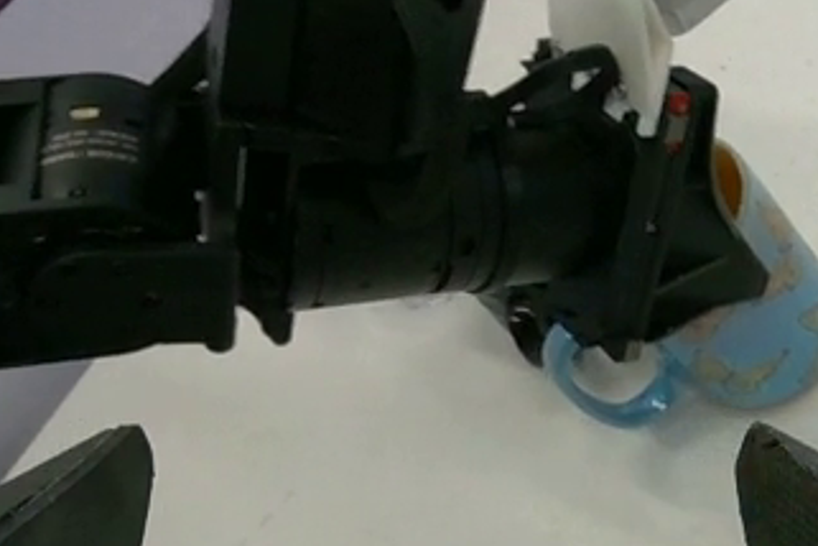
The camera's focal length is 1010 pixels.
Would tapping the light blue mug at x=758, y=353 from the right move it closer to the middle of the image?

yes

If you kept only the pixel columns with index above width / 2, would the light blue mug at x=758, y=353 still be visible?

yes

